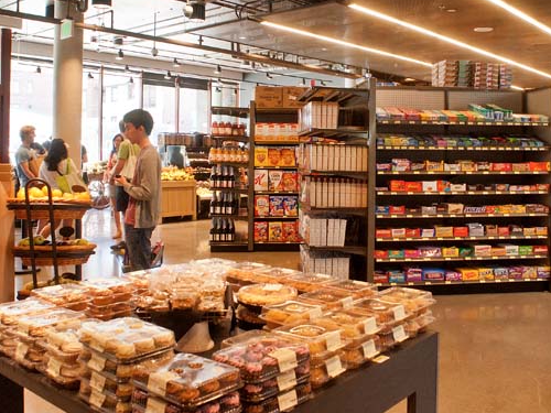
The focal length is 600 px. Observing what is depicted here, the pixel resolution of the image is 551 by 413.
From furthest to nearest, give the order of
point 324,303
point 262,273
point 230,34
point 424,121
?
point 230,34 → point 424,121 → point 262,273 → point 324,303

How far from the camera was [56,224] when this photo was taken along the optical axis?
22.0ft

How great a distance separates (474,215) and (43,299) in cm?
537

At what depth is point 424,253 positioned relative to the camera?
21.6ft

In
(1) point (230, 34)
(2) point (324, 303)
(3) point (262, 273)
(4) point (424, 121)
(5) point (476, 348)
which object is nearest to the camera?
(2) point (324, 303)

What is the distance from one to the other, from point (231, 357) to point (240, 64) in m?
18.3

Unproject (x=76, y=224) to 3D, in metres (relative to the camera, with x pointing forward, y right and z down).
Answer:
(7.57, -2.47, 0.22)

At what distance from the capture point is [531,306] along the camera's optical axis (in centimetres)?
603

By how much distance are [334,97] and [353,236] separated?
1552 mm

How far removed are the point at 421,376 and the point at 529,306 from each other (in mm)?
4422

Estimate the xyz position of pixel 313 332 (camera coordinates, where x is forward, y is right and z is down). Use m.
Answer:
(1.86, 0.12, 0.39)

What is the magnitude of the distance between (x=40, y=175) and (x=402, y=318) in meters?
7.05

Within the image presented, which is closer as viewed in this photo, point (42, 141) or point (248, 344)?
point (248, 344)

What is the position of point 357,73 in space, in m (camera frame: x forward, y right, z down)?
(17.42, 2.41, -3.89)

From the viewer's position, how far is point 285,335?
6.06ft

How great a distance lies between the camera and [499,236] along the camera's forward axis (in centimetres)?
669

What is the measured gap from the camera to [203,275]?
2280 millimetres

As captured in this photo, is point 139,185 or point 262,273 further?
point 139,185

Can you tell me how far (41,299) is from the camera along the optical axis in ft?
7.56

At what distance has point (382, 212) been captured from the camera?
644 centimetres

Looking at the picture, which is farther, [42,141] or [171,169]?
[42,141]

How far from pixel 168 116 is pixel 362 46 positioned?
29.5ft

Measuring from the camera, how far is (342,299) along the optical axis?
2.26 m
